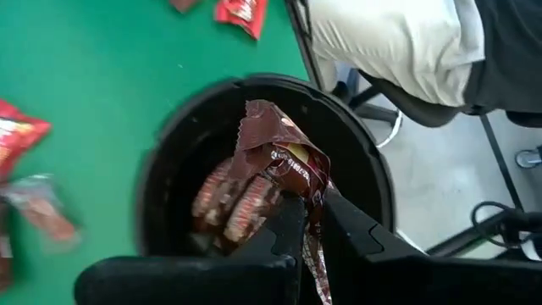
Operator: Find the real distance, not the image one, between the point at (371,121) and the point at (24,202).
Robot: My estimate is 1.363 m.
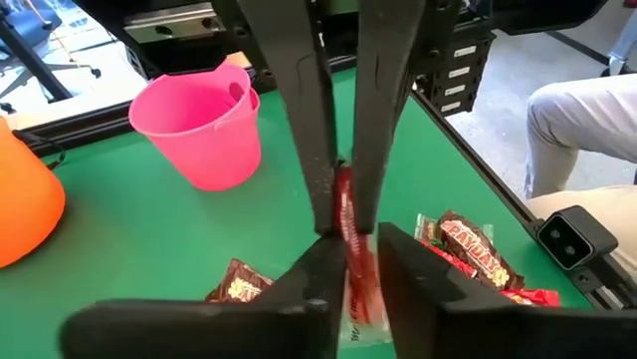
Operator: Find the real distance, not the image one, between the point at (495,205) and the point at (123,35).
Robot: My estimate is 0.376 m.
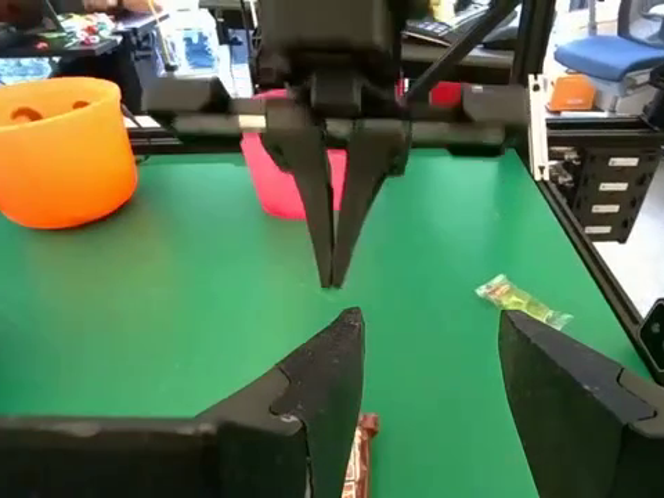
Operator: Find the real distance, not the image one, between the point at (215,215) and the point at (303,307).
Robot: My estimate is 0.209 m.
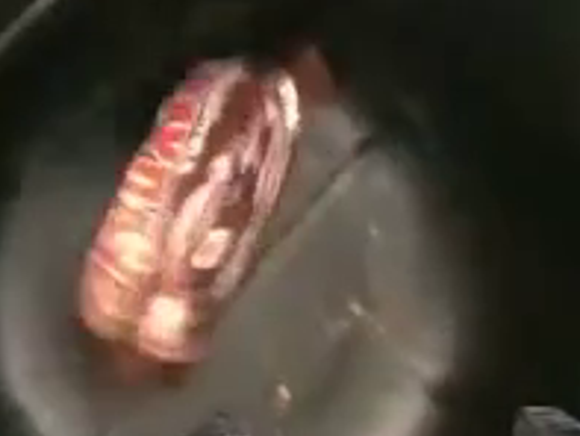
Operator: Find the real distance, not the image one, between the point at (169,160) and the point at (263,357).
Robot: My estimate is 0.066 m.
